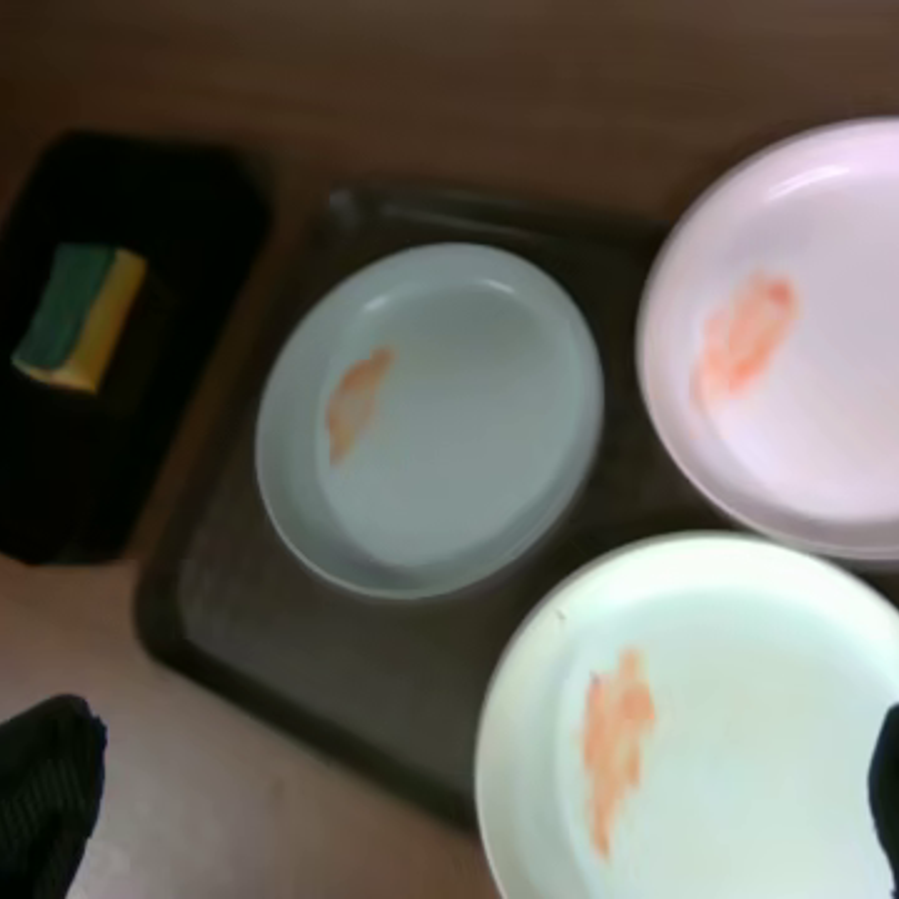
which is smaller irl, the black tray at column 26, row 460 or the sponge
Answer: sponge
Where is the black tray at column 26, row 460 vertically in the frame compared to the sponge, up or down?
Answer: down
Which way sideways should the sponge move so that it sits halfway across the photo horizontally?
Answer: right
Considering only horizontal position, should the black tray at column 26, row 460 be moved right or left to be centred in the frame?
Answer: right
